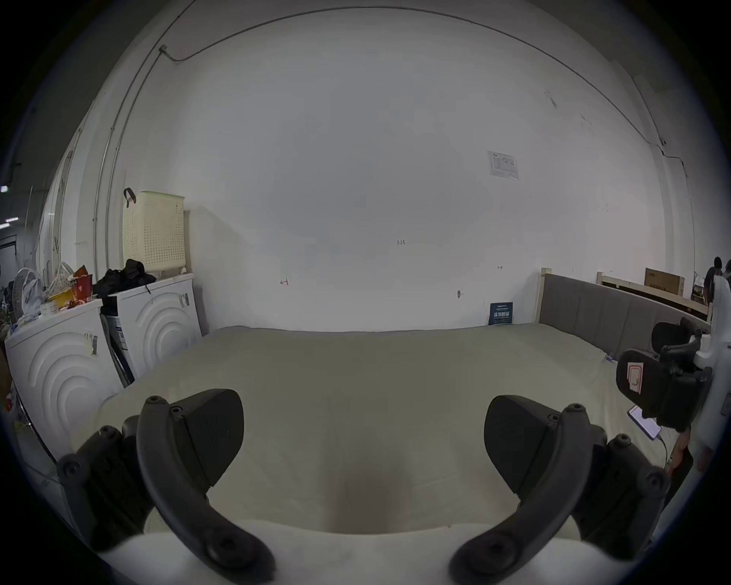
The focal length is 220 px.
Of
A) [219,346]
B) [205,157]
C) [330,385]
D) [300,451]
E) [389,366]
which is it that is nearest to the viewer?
[300,451]

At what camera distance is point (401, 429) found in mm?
456

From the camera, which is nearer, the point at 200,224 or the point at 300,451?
the point at 300,451

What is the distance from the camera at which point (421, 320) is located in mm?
1171

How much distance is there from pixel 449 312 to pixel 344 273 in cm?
62.2

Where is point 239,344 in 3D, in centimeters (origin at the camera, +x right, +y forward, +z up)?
(-61.2, 91.0, -24.4)

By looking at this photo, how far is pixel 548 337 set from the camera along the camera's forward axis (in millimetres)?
829

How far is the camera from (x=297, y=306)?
3.812ft

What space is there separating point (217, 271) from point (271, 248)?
41.1cm

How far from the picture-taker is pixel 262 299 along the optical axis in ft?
3.798

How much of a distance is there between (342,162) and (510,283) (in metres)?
1.196

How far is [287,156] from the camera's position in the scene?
39.43 inches

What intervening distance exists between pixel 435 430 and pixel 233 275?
126.2 centimetres

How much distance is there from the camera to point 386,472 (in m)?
0.335

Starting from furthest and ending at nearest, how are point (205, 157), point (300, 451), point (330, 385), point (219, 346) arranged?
point (205, 157), point (219, 346), point (330, 385), point (300, 451)

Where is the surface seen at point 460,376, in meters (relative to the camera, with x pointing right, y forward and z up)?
(0.322, 0.656, -0.282)

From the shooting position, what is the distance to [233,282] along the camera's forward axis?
114.1 cm

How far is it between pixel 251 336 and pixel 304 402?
24.78 inches

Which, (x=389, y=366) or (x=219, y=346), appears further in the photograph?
(x=219, y=346)

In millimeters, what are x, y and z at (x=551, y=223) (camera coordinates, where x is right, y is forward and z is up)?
(1239, 1044, 470)

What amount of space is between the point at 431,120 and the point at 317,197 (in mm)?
809

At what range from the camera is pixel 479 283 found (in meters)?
1.131

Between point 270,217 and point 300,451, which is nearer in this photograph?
point 300,451
